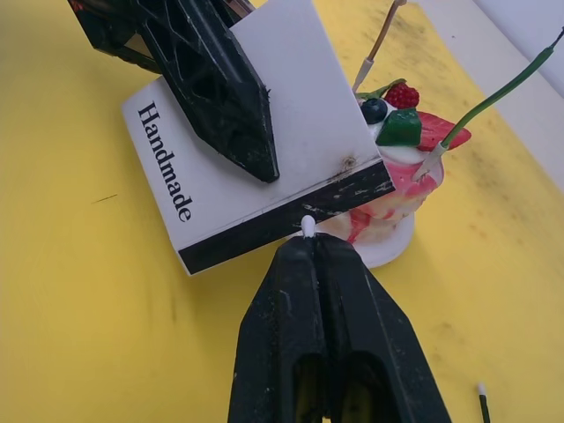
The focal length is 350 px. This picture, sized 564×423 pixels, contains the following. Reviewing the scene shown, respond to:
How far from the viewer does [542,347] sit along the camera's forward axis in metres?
0.239

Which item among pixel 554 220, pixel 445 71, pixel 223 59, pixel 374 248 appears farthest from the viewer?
pixel 445 71

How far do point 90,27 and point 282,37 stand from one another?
74 mm

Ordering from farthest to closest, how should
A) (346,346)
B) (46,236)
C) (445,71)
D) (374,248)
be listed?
(445,71), (374,248), (46,236), (346,346)

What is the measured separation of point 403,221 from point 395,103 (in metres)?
0.079

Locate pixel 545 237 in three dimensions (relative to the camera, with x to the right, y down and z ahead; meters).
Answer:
(0.244, 0.026, 0.314)

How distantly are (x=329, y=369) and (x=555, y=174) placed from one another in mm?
477

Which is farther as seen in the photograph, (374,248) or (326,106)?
(374,248)

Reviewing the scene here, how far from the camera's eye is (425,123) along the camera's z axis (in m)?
0.192

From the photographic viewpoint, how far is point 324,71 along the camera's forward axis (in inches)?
4.42

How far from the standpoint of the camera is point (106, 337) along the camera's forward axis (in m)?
0.154

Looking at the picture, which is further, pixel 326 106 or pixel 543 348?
pixel 543 348

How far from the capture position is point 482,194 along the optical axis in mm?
315

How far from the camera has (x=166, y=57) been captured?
117 mm

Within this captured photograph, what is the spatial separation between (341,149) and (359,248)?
110 millimetres

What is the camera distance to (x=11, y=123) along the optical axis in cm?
19.9

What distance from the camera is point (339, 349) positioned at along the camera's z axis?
0.061m

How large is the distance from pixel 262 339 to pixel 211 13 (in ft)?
0.346

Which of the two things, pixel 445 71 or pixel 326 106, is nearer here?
pixel 326 106

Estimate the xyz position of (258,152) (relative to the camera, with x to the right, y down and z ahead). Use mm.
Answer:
(-8, -19, 115)

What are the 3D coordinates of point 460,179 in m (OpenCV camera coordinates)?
(0.164, -0.027, 0.316)

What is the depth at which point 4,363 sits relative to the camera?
0.138 metres
